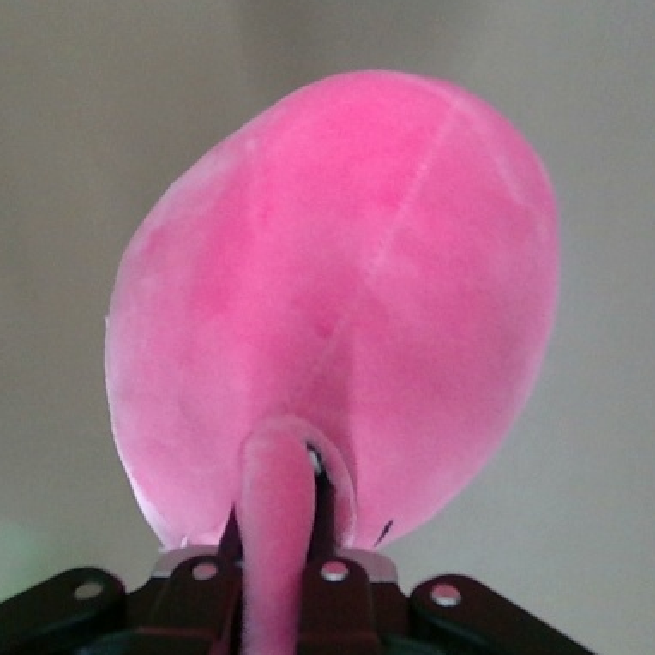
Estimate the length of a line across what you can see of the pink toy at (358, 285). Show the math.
Real size ≈ 15.8 cm
Opposite edges: (158, 534), (497, 115)
Apparent size = √((497 − 158)² + (534 − 115)²) = 539 px
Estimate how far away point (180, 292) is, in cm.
16.7
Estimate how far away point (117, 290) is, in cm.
18.8
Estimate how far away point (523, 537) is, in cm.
57.7
